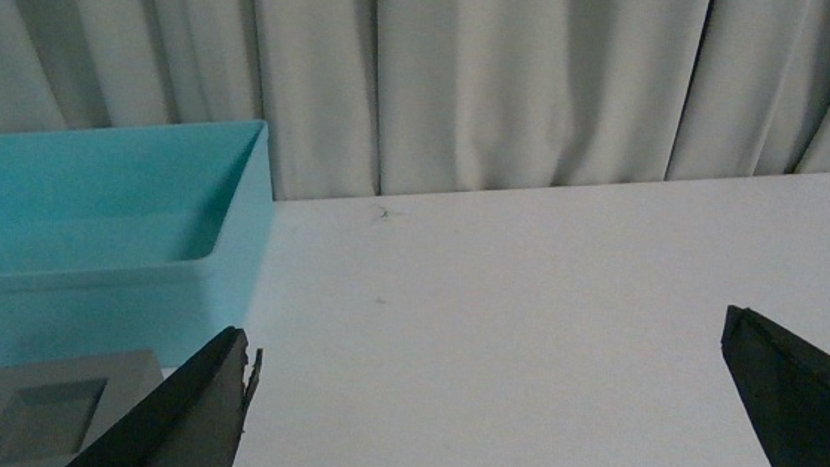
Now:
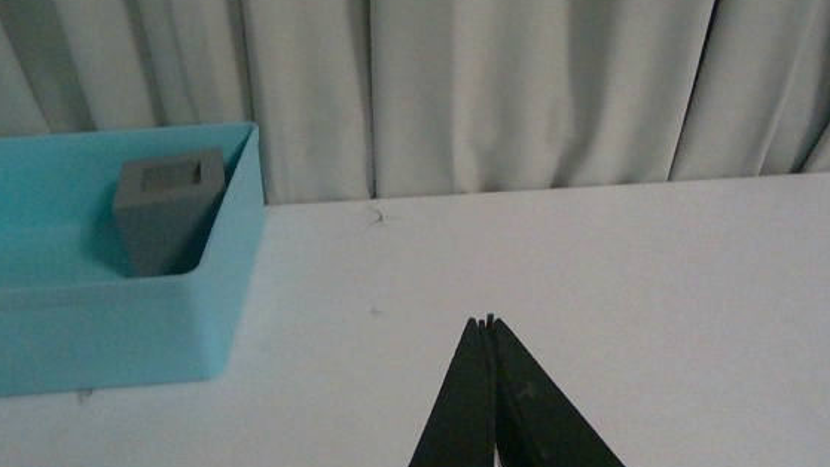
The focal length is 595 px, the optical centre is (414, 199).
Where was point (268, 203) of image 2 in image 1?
[276, 198]
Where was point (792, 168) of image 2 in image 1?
[785, 169]
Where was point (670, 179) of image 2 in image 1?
[666, 178]
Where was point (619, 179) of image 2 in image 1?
[617, 178]
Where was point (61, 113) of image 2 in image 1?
[78, 110]
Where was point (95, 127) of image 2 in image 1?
[112, 123]
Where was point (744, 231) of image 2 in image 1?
[738, 228]
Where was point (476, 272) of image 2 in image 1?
[477, 265]
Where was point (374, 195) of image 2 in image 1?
[379, 192]
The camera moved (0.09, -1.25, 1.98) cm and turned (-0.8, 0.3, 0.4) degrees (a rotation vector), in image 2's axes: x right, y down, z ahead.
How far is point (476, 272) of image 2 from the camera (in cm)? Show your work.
In image 1: (477, 265)
Lens distortion: small
With the camera's turn undone = (477, 265) rotated by (0.8, -0.3, -0.4) degrees = (474, 256)
Parallax in y = 256 - 272 = -16 px
Pixels from centre = 256 - 199 = 57 px
Depth = (focal length × move down - pixels from centre × move ahead) / parallax = (595 × (-1.25) - 57 × 1.98) / (-16) = (-743.75 - 112.86) / (-16) = -856.61 / (-16) = 53.5 cm
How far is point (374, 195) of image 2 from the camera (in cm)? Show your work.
In image 1: (379, 192)
Lens distortion: small
With the camera's turn undone = (379, 192) rotated by (0.8, -0.3, -0.4) degrees = (376, 184)
Parallax in y = 184 - 195 = -11 px
Pixels from centre = 184 - 199 = -15 px
Depth = (focal length × move down - pixels from centre × move ahead) / parallax = (595 × (-1.25) - (-15) × 1.98) / (-11) = (-743.75 - (-29.7)) / (-11) = -714.05 / (-11) = 64.9 cm
